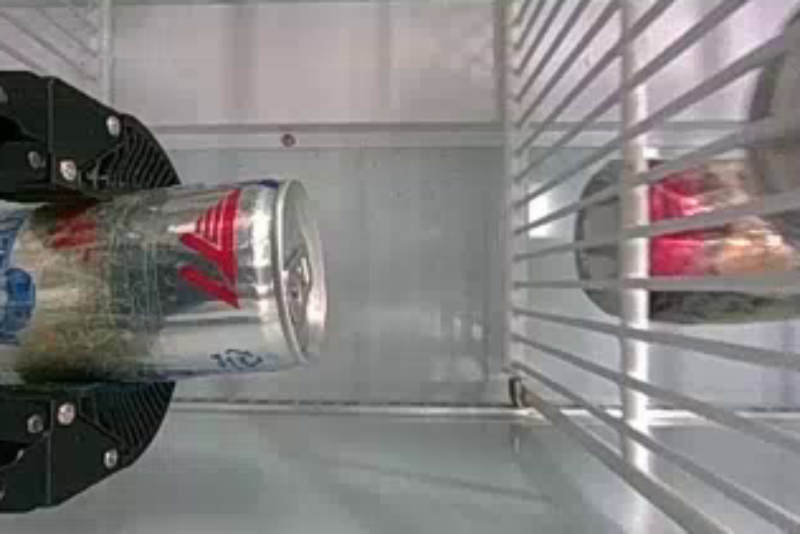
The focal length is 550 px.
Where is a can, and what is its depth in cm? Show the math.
Location: (158, 284)
Edges: (102, 204), (117, 378)
Size in the image = √((117 - 102)² + (378 - 204)²) = 175 px
Real size ≈ 4.8 cm
Distance = focal length · real size / size in the image = 550 · 4.8 / 175 = 15.1 cm
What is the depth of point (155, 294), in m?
0.14
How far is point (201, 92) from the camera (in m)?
0.38
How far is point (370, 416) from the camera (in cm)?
34.4
